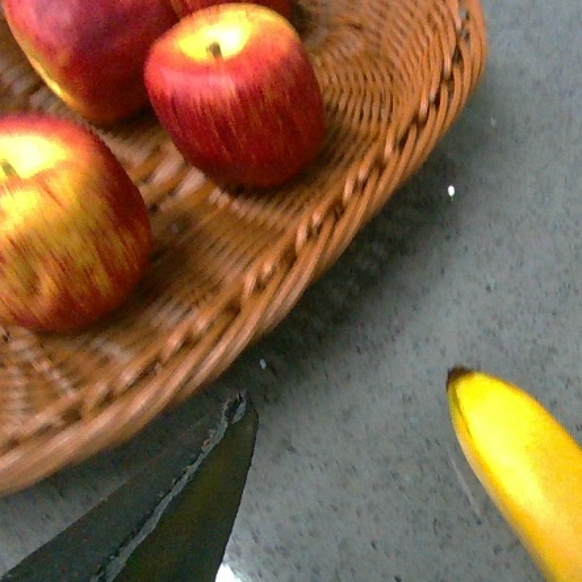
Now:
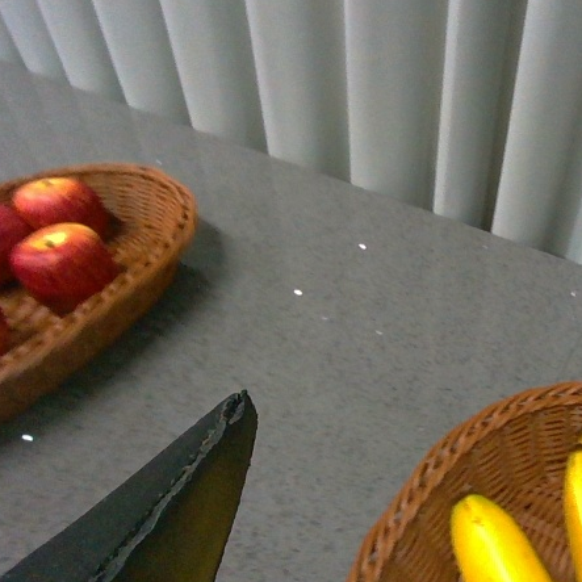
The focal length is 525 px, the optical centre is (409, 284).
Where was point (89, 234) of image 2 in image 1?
[287, 34]
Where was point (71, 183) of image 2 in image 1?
out of view
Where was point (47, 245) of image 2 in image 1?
[212, 51]
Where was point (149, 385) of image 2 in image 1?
[402, 369]
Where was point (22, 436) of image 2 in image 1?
hidden
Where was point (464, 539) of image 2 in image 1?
on the gripper
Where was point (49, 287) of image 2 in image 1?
[216, 144]
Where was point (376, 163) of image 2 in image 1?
out of view
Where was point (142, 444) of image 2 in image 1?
[412, 516]
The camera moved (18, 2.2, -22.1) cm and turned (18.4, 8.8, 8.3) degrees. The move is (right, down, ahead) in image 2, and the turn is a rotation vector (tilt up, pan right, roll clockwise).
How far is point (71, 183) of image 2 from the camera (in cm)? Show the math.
In image 1: out of view, so can't triangulate
Depth by eye: about 48.5 cm
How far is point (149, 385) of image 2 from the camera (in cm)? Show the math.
In image 1: (402, 369)
Lens distortion: small
Corrected for the turn = (402, 369) rotated by (-18.4, -8.8, -8.3) degrees = (342, 567)
Disparity in x = 342 - 149 = 193 px
Pixels from centre = 342 - 409 = -67 px
Depth = (focal length * move right - pixels from centre * move ahead) / disparity = (525 * 18 - (-67) * (-22.1)) / 193 = (9450 - 1480.7) / 193 = 7969.3 / 193 = 41.3 cm
